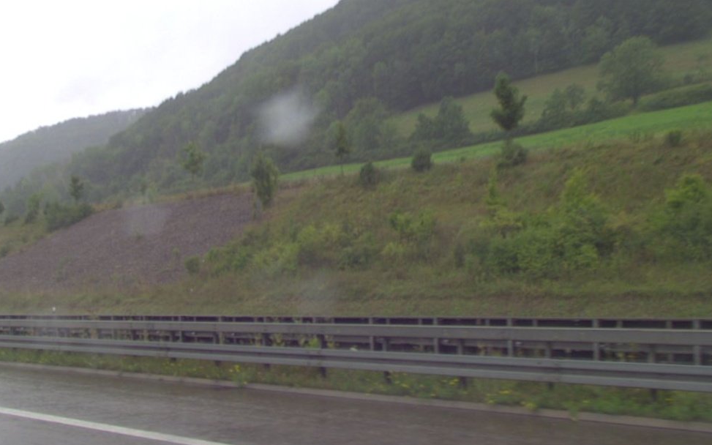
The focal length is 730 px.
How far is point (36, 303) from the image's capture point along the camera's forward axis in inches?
2361

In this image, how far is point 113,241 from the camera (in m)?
73.5

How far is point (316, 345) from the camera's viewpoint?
12.8m

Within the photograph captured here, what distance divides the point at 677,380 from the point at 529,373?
71.1 inches

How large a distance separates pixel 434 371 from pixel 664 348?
3377 millimetres

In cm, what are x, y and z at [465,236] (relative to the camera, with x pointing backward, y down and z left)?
(-3918, 78, -554)

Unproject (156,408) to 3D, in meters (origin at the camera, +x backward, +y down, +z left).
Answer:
(-14.52, 3.75, 4.12)

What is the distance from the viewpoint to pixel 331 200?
59082 mm

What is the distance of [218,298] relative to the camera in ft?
151

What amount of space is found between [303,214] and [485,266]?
22600 mm

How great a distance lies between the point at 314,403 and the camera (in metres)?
12.4

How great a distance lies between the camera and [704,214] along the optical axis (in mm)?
34364

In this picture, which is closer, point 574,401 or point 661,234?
point 574,401

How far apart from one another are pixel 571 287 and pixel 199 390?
2356 cm

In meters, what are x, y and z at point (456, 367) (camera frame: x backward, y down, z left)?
(-11.01, 2.10, -1.47)

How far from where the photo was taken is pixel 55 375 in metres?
16.7

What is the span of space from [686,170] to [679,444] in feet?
119

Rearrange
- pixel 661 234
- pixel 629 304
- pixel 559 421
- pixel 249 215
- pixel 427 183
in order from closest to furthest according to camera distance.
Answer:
pixel 559 421 < pixel 629 304 < pixel 661 234 < pixel 427 183 < pixel 249 215

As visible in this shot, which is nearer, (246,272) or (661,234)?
(661,234)

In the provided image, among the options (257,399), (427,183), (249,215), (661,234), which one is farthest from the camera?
(249,215)

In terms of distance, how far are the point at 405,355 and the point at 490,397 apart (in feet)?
4.64

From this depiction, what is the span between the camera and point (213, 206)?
7299 centimetres
